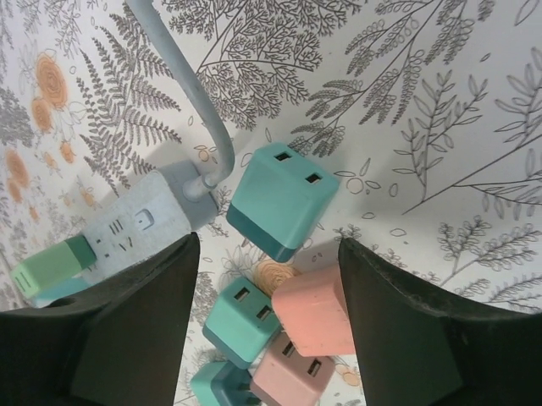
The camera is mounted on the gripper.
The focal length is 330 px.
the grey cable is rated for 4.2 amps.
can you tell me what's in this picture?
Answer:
a gripper with two dark fingers is over a leaf-patterned cloth with several green and pink blocks with slots in them, plus a pale grey piece with a cable coming out of it.
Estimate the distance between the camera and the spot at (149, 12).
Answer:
approx. 11.5 cm
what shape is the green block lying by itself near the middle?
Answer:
it's a chunky, box-like block.
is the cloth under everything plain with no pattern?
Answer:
no, it's printed with leaves and ferns.
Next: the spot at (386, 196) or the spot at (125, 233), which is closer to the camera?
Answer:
the spot at (386, 196)
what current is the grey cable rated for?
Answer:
it's rated for 4.2 amps.
